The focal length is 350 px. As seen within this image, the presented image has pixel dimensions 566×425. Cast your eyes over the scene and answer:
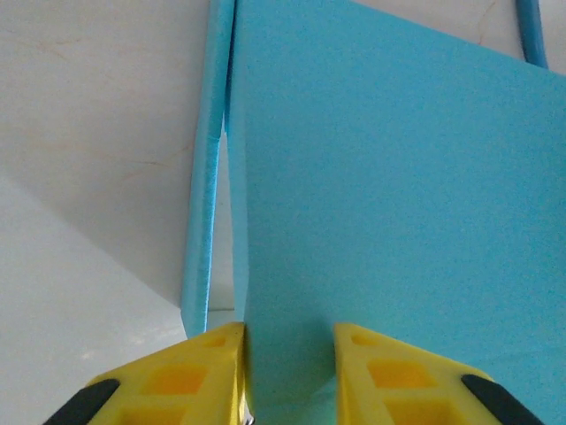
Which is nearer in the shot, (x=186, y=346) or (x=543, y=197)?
(x=186, y=346)

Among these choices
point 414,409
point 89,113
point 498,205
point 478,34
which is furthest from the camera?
point 478,34

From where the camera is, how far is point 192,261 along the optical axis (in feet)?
0.469

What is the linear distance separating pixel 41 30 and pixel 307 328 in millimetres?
127

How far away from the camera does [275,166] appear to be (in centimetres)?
10.8

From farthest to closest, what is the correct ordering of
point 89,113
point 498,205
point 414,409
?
1. point 498,205
2. point 89,113
3. point 414,409

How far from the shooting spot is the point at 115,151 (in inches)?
5.07

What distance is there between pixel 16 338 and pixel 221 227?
0.086 metres

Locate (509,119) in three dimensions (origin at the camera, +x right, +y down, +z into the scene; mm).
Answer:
(106, -43, 161)

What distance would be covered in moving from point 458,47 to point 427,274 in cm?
10.6

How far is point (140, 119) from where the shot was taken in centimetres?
13.0

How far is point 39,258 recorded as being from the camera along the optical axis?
0.126 meters

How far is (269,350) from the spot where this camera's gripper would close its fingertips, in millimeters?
8

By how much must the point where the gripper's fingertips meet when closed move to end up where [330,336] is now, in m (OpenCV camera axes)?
(0.011, -0.001, 0.002)

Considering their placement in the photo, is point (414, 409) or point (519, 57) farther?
point (519, 57)

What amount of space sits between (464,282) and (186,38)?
5.53 inches

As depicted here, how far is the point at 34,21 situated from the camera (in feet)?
0.369

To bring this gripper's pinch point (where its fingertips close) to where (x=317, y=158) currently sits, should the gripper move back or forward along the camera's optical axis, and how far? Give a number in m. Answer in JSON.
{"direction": "forward", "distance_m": 0.022}

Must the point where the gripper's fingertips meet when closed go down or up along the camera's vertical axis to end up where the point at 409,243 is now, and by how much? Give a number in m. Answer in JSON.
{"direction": "up", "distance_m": 0.024}

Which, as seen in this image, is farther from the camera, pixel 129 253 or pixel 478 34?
pixel 478 34

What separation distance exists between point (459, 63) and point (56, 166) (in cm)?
17.0

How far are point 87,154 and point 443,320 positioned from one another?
0.141 meters

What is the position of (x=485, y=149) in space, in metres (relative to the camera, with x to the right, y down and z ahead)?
(0.089, -0.028, 0.151)

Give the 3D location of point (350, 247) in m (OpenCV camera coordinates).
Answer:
(0.021, 0.011, 0.110)

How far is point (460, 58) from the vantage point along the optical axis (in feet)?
0.508

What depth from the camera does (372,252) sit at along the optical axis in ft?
0.371

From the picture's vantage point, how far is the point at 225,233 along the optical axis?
151mm
